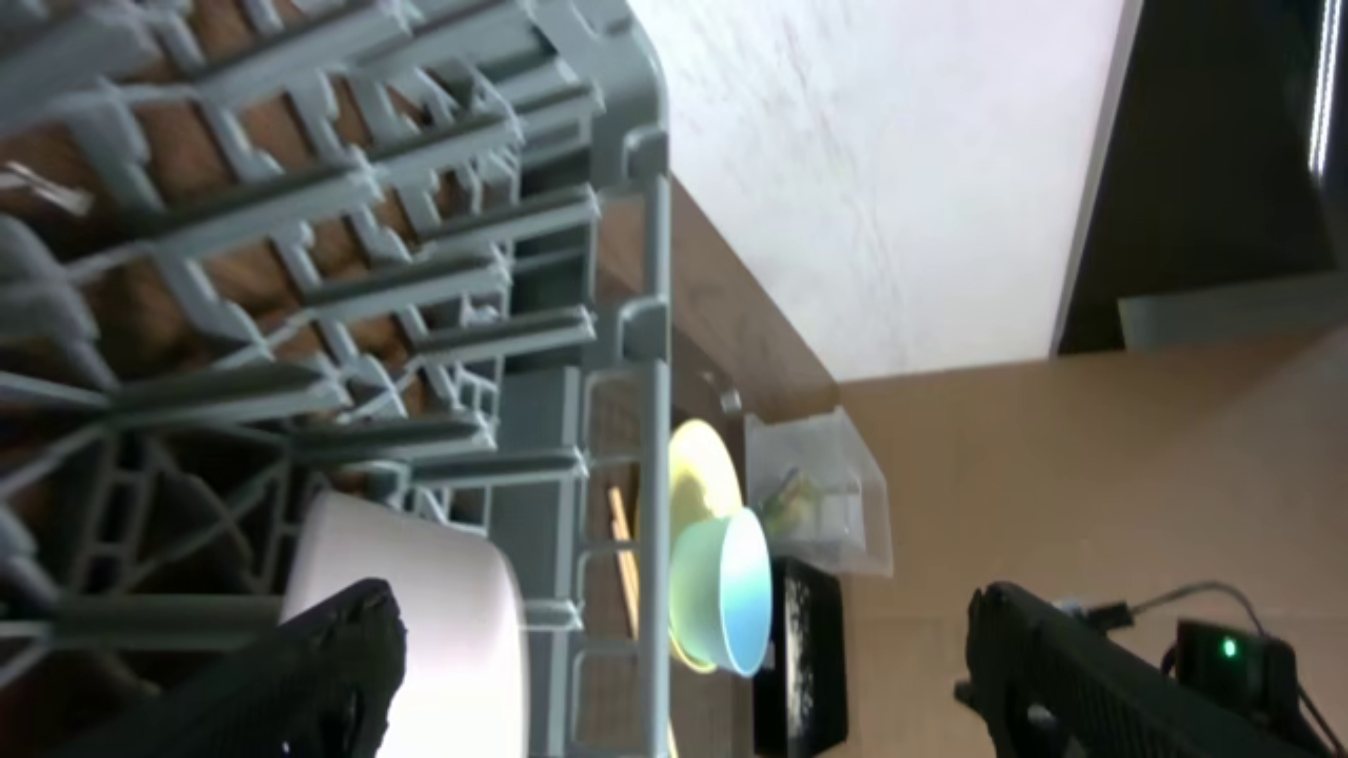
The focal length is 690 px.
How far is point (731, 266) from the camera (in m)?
0.76
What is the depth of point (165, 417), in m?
0.17
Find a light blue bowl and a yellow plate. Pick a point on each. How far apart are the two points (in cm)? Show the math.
Light blue bowl: at (719, 561), depth ~ 46.6 cm
Yellow plate: at (704, 483), depth ~ 56.8 cm
Gap in the image plane ~ 3.8 cm
Depth gap = 56.8 - 46.6 = 10.2 cm
Straight-line distance = sqrt(gap in the image plane**2 + depth gap**2) = sqrt(3.8**2 + 10.2**2) = 10.9 cm
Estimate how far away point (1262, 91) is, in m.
0.60
